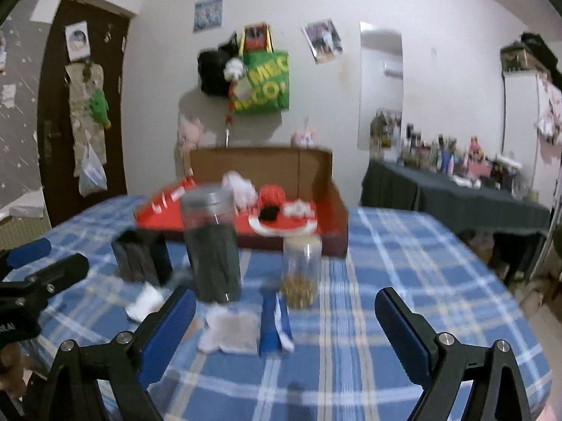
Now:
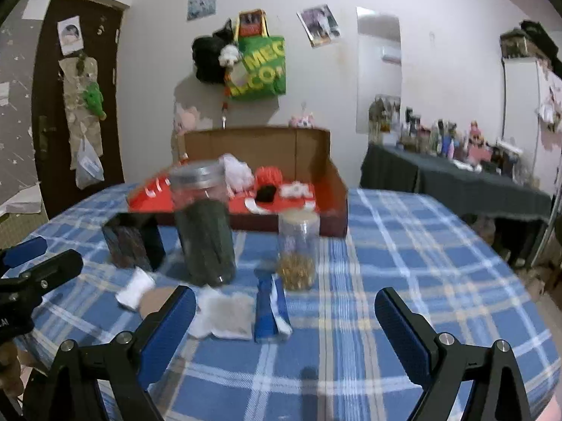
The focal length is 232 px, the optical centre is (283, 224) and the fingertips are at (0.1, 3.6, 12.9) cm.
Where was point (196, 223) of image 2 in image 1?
[205, 245]
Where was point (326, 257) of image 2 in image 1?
[327, 277]
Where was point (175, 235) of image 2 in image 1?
[182, 252]
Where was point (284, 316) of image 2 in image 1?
[287, 333]
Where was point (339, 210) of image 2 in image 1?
[340, 231]
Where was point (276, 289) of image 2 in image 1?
[280, 307]
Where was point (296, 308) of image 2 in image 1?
[298, 326]
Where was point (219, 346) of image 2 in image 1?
[226, 360]
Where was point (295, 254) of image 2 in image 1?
[298, 274]
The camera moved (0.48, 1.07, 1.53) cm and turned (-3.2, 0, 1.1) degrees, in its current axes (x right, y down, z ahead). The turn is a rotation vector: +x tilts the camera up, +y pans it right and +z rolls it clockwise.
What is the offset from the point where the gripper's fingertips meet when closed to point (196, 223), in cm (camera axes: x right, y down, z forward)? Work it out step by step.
In image 1: (205, 245)
Lens distortion: too large to triangulate
Depth ≈ 20.4 cm
Right of the camera ≈ -8.1 cm
Down from the camera ≈ -0.1 cm
Offset = (right, down, depth) − fingertips = (-8.1, -0.1, 20.4) − (0.1, 3.6, 12.9) = (-8.2, -3.7, 7.5) cm
If I closed now, would that point be between the fingertips? no
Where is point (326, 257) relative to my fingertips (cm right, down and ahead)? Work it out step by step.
In image 1: (327, 277)
Lens distortion: small
With the camera's turn undone = (327, 277) rotated by (3.2, 0, -1.1) degrees = (327, 263)
Parallax in y = 263 − 257 = 6 px, too small to triangulate
Depth ≈ 29.2 cm
Right of the camera = (x − centre x) × depth / focal length = (326 − 283) × 29.2 / 232 = 5.4 cm
Down from the camera = (y − centre y) × depth / focal length = (257 − 224) × 29.2 / 232 = 4.2 cm
Offset = (right, down, depth) − fingertips = (5.4, 4.2, 29.2) − (0.1, 3.6, 12.9) = (5.3, 0.6, 16.3) cm
If I closed now, would that point be between the fingertips? no
